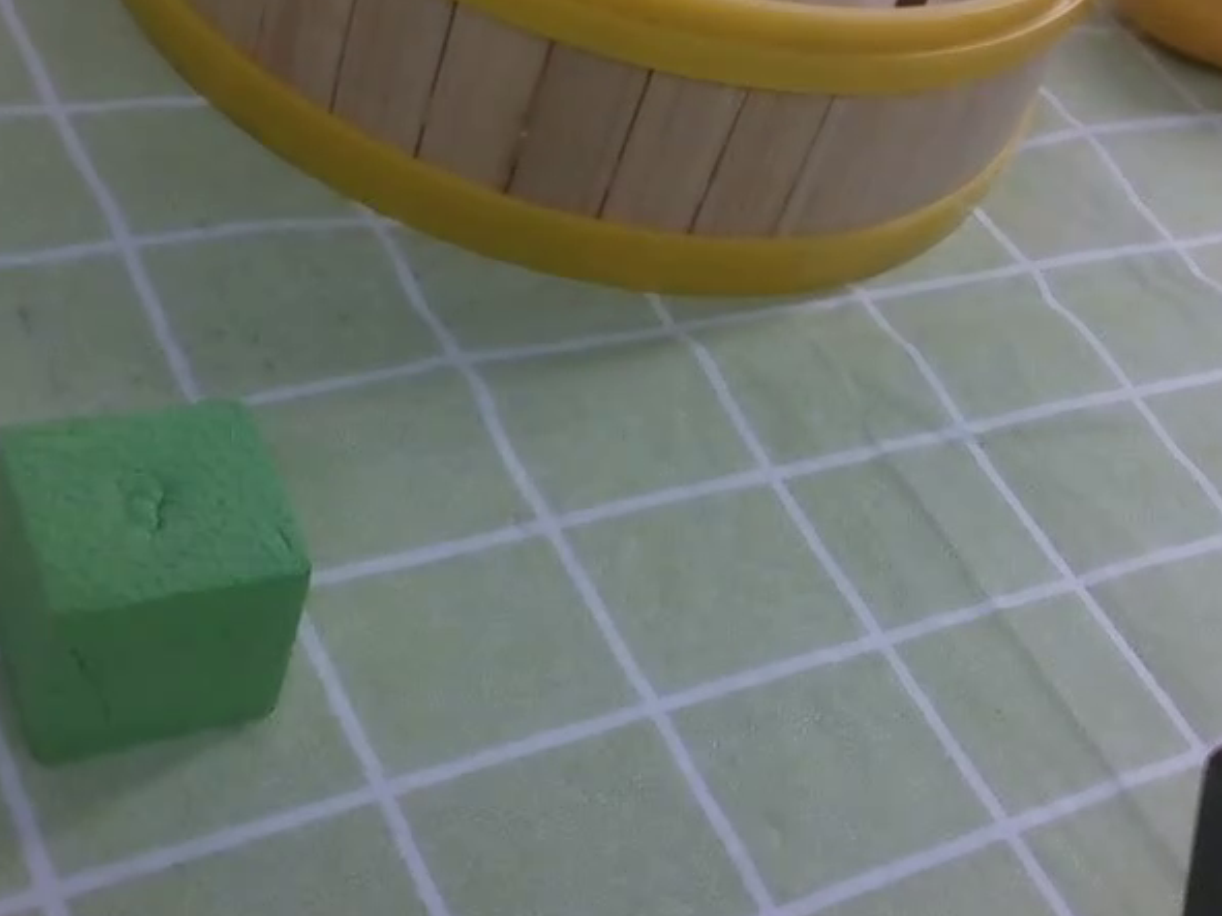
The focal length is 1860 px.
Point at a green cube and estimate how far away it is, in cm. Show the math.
Position in the image: (149, 561)
Endpoints: (109, 418), (181, 732)
Size in the image = sqrt((181 - 109)^2 + (732 - 418)^2) = 322 px
True size ≈ 4.6 cm
Distance = focal length * true size / size in the image = 1860 * 4.6 / 322 = 26.6 cm
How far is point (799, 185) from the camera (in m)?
0.362
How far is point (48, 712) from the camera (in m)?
0.252
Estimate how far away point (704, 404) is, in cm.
35.1
